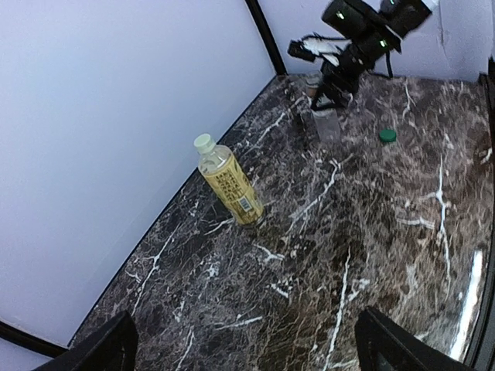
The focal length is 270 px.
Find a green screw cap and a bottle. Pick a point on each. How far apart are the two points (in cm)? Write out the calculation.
Green screw cap: at (387, 134), depth ~ 51.9 cm
Bottle: at (219, 166), depth ~ 41.4 cm
Offset in the image plane ~ 36.8 cm
Depth offset = 51.9 - 41.4 = 10.5 cm
Straight-line distance = sqrt(offset in the image plane**2 + depth offset**2) = sqrt(36.8**2 + 10.5**2) = 38.3 cm
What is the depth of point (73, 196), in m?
0.514
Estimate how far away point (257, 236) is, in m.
0.504
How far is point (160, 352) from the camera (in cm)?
41.5
